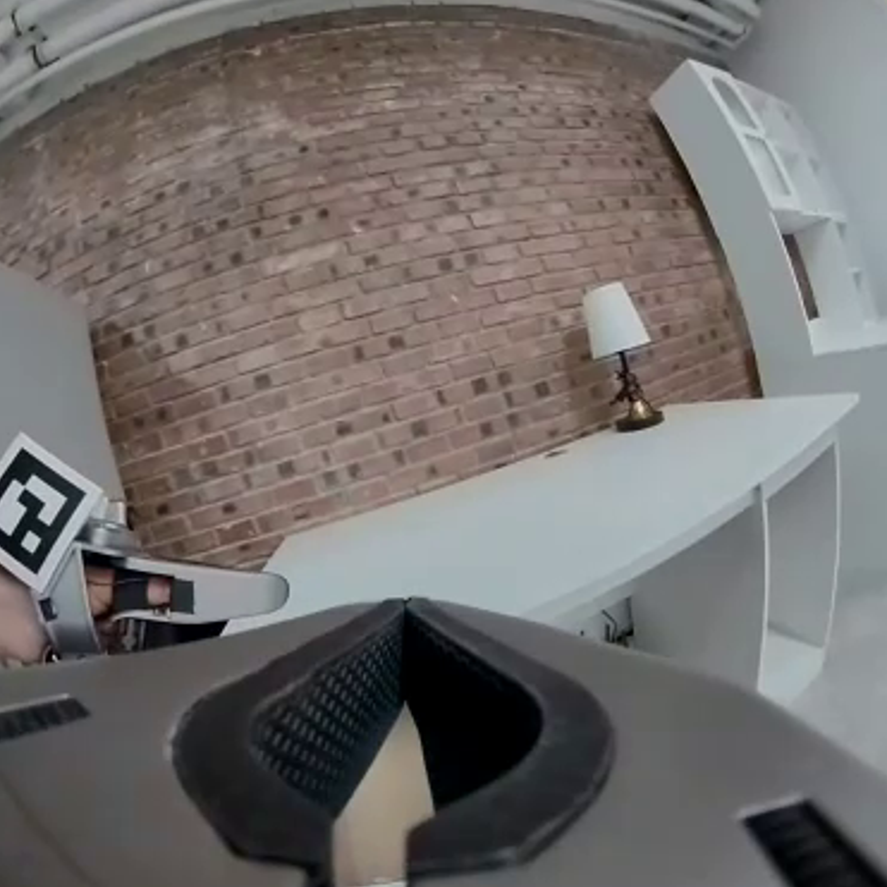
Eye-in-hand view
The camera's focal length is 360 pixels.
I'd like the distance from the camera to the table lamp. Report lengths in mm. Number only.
858
